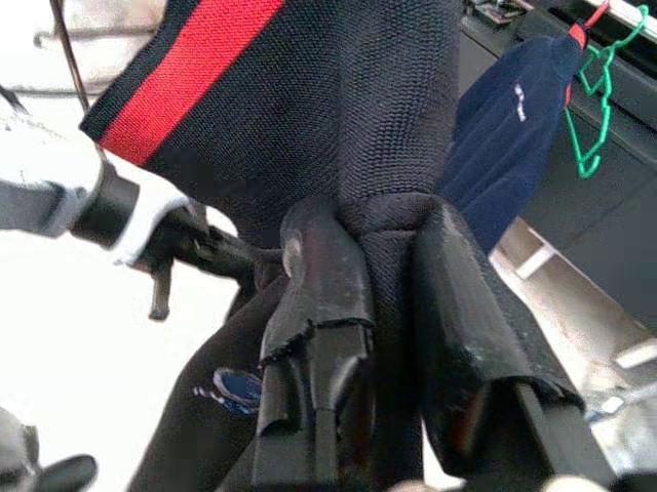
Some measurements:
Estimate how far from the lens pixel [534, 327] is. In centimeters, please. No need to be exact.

approx. 6 centimeters

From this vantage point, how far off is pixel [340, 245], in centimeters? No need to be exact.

approx. 7 centimeters

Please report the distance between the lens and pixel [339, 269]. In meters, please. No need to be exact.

approx. 0.07 meters

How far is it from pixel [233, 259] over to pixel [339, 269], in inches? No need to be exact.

approx. 9 inches

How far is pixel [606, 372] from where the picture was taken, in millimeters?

approx. 1167 millimeters

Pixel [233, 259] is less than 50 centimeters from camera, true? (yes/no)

yes

